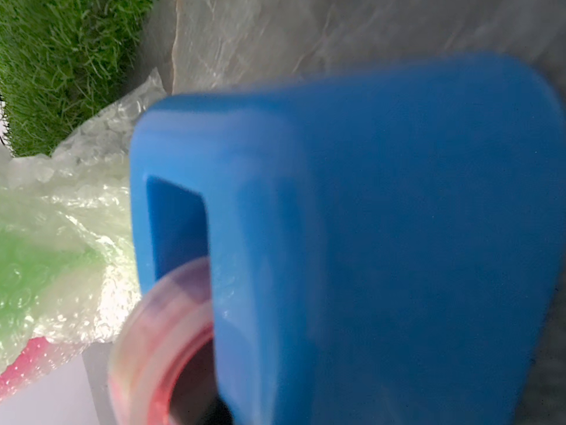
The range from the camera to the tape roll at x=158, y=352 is 5.7 cm.
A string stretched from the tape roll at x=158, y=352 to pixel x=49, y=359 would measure 24.8 cm.
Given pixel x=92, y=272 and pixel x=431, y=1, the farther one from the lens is pixel x=92, y=272.
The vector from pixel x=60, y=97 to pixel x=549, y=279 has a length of 20.8 cm.
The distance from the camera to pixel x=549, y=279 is 6.5 cm.
